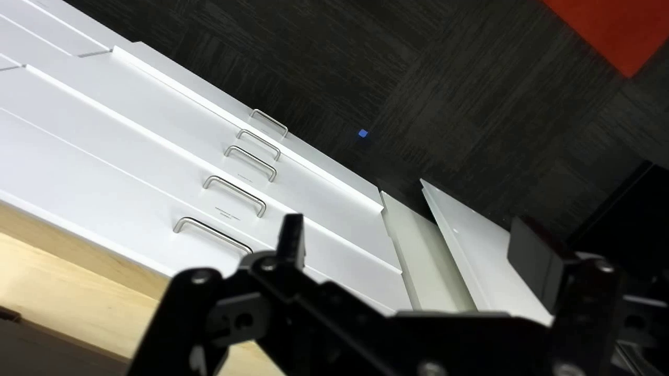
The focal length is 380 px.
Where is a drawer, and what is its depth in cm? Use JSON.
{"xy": [152, 108], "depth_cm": 76.5}
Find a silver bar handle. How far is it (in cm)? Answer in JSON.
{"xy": [186, 220], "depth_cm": 49.8}
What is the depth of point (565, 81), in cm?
121.5
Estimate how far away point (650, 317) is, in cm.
11.2
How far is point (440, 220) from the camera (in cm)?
112.5
